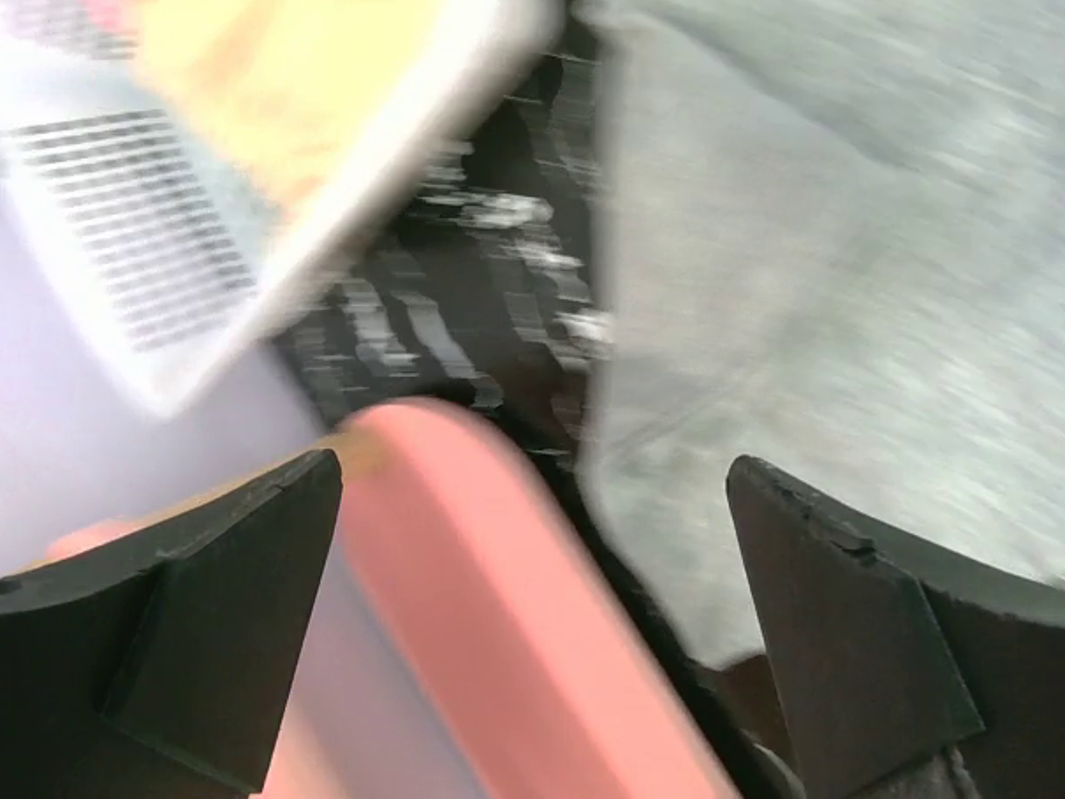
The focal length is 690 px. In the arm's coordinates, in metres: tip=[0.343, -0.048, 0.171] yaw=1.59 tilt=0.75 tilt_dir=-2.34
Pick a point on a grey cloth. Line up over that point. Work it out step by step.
Grey cloth: at (852, 139)
Where the gripper would land: (763, 312)
Offset right in the image: about 0.024 m
Offset up in the image: about 0.068 m
Image right, in the arm's axes = (cos(yaw), sin(yaw)) = (cos(1.59), sin(1.59)) = (-0.019, 1.000)
Image up, in the arm's axes = (-sin(yaw), cos(yaw)) = (-1.000, -0.019)
Move = offset right * image right + offset up * image up = 0.024 * (-0.019, 1.000) + 0.068 * (-1.000, -0.019) = (-0.068, 0.023) m
Goal = tip + move = (0.343, -0.048) + (-0.068, 0.023) = (0.275, -0.025) m
Distance to move = sqrt((-0.068)^2 + 0.023^2) = 0.072 m
Already lined up (within 0.02 m)? 0.072 >= 0.02, so no
